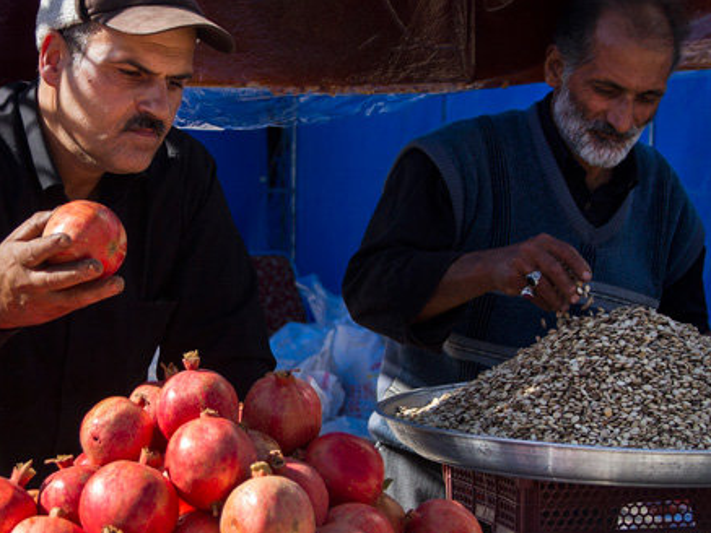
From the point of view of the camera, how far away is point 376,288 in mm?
2903

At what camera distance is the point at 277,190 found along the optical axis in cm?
1005

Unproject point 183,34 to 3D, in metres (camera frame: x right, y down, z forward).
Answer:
(-0.32, -0.42, 2.12)

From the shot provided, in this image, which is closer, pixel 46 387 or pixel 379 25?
pixel 46 387

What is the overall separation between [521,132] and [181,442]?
1.91 meters

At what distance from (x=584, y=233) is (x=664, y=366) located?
2.56 feet

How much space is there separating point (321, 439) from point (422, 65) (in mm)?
1587

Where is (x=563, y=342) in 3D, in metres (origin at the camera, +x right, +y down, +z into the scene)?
(0.44, 0.16, 2.48)

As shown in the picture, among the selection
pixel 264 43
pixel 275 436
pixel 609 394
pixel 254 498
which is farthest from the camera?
pixel 264 43

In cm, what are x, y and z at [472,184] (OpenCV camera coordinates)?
(30, -21, 308)

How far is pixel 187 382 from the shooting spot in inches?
62.4

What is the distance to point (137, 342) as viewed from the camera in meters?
2.42

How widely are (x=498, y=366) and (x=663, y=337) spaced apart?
0.35 metres

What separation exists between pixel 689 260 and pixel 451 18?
0.95m

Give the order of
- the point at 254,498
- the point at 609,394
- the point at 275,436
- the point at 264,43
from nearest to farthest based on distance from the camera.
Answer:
the point at 254,498 → the point at 275,436 → the point at 609,394 → the point at 264,43

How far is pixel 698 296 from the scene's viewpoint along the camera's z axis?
131 inches

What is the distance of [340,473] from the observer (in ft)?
5.40

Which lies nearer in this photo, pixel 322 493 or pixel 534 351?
pixel 322 493

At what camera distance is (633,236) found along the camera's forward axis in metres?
3.18

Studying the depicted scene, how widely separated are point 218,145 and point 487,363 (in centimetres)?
712

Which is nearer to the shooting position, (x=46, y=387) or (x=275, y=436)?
(x=275, y=436)

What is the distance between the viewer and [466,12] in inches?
121

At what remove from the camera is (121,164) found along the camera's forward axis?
2162mm
